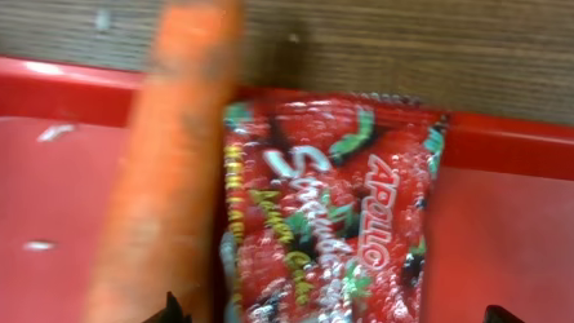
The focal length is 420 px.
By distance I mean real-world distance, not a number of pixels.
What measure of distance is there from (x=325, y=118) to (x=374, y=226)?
0.031 meters

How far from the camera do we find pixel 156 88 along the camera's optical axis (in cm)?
9.7

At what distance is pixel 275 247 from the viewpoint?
4.16 inches

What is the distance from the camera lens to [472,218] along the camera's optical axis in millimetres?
124

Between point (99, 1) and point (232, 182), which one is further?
point (99, 1)

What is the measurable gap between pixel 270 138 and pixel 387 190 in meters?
0.032

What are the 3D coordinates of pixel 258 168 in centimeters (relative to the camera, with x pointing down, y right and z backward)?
(0.2, -0.6, -10.2)

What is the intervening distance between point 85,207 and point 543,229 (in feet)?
0.462

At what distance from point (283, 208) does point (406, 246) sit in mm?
35

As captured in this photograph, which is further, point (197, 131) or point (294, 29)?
point (294, 29)

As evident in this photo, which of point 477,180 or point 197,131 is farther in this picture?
point 477,180

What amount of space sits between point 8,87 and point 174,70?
0.055 metres

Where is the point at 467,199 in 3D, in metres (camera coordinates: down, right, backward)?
(0.012, 0.056, -0.124)

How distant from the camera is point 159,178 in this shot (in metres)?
0.098

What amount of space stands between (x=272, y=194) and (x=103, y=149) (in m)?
0.058

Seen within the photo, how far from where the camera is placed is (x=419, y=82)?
0.415 feet

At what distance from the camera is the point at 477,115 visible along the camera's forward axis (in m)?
0.109

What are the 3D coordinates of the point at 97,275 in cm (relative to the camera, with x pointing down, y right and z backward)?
(2.7, -4.4, -10.4)

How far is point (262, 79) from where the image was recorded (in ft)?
0.425

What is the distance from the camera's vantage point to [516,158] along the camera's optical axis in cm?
11.5

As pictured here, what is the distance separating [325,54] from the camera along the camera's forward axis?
128 mm
